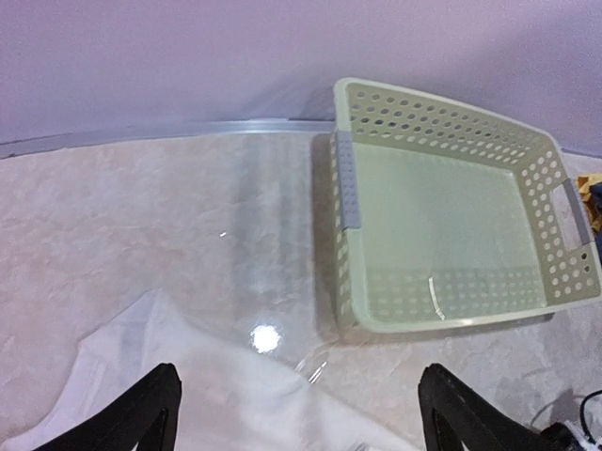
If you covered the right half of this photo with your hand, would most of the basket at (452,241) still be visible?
No.
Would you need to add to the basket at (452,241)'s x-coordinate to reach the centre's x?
No.
